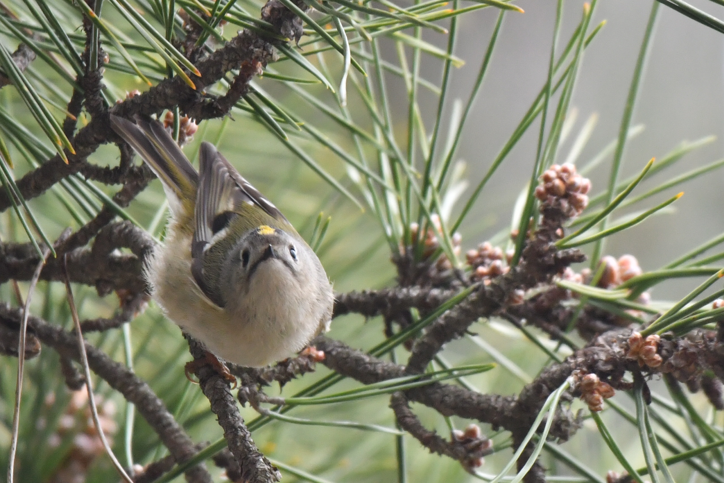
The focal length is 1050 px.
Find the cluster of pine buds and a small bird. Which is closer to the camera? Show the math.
Cluster of pine buds: at (620, 276), depth ≈ 26.6 cm
Small bird: at (228, 256), depth ≈ 31.0 cm
Compare the depths: 26.6 < 31.0
Closer: cluster of pine buds
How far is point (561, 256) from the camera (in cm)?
22.9
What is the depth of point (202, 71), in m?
0.211
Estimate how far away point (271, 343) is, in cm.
27.1
